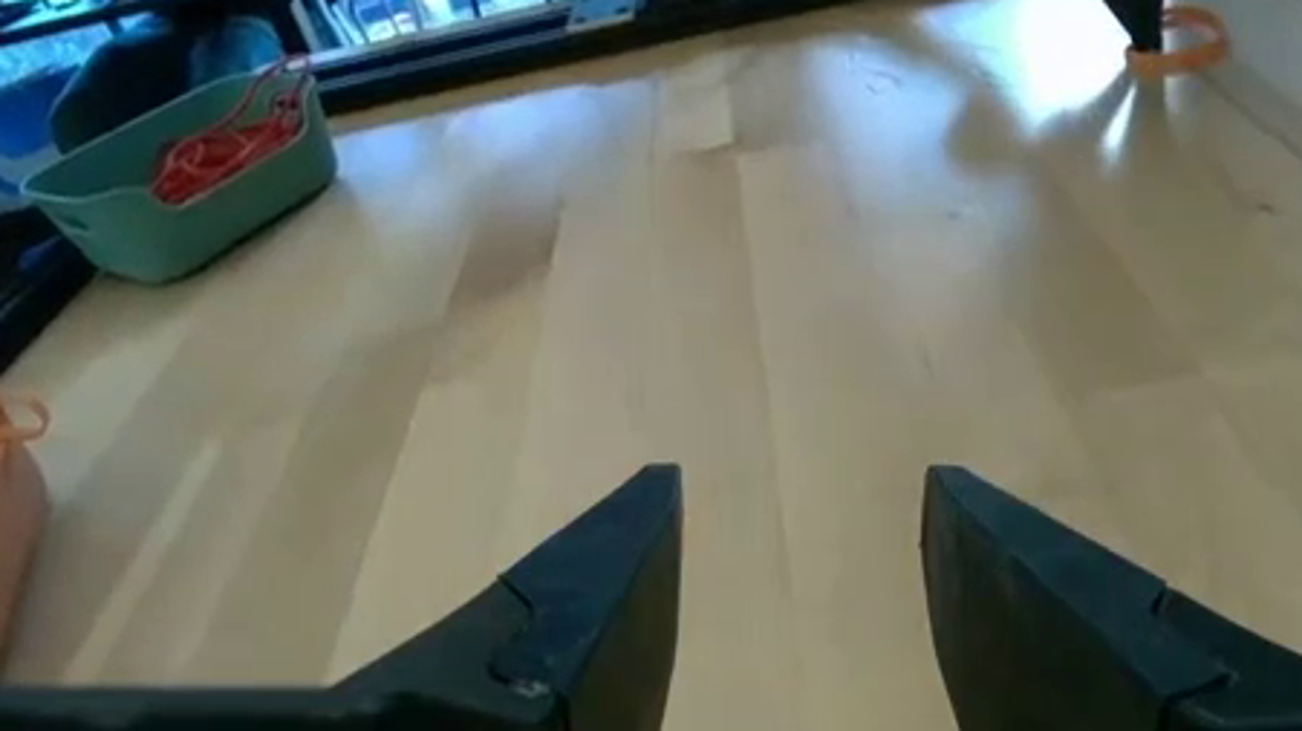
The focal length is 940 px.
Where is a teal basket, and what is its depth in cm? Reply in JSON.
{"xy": [148, 241], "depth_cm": 47.9}
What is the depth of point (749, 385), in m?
0.335
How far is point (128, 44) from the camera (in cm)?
208.1
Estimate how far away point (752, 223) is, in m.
0.426
